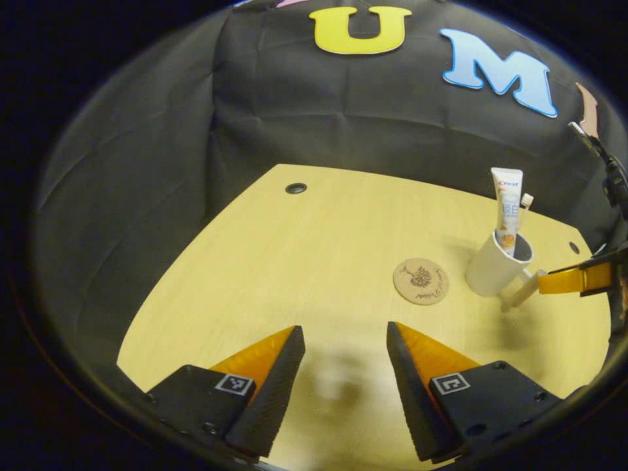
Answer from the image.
### Length of the straight line joining pixel (303, 315) and pixel (218, 116), in millimetres? Number only.
890

### Given 800 mm, is the light wooden desktop at (288, 262) nearer the camera than that?
Yes

### From where this photo was taken, how far away is pixel (218, 116), in millimetres? Number only.
674

### From the camera, how far is pixel (303, 315), in millimetres? Number only.
276

### Which is further into the scene, pixel (261, 281) or pixel (330, 180)?
pixel (330, 180)

### Pixel (403, 328) or pixel (288, 363): which one is farther away from the camera?
pixel (403, 328)

